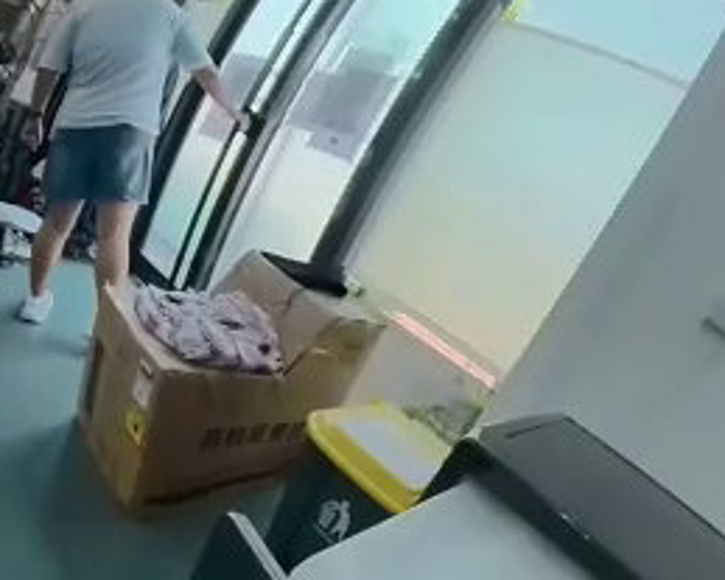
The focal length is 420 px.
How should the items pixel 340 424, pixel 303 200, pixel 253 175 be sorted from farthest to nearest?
pixel 253 175 → pixel 303 200 → pixel 340 424

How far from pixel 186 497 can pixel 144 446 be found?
240mm

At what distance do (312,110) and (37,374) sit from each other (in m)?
1.64

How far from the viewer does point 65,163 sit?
1.61 metres

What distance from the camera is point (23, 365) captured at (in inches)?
53.84

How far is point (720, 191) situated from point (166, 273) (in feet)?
8.59

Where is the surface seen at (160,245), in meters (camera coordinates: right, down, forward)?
(-1.255, -0.326, 2.669)

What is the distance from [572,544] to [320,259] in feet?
5.51

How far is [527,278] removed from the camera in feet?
4.61

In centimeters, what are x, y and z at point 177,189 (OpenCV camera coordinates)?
(-113.3, -66.2, 267.4)

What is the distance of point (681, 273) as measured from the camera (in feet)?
2.94

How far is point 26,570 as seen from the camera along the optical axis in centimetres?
67.3

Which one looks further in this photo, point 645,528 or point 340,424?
point 340,424

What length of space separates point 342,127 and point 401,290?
83.8cm

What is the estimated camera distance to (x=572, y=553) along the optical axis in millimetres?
226

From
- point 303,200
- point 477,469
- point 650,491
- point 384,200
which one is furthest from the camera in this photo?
point 303,200

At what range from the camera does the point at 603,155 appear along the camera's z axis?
53.41 inches

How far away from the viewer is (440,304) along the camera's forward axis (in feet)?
5.15

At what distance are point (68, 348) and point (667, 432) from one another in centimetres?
209.8

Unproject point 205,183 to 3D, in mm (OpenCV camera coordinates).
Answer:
(-866, -618, 2431)

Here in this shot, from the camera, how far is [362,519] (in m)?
0.76

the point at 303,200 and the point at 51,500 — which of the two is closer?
the point at 51,500

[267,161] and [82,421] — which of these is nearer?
[82,421]
